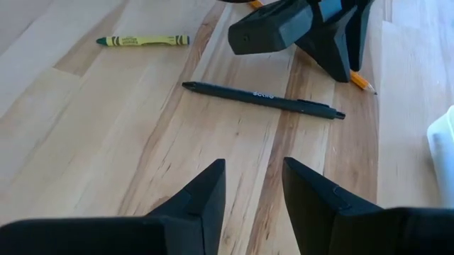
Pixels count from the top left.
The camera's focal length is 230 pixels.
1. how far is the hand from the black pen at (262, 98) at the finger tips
4.1in
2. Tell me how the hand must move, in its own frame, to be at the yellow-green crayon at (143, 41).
left by 3.8in, then up by 2.3in, then forward by 5.6in
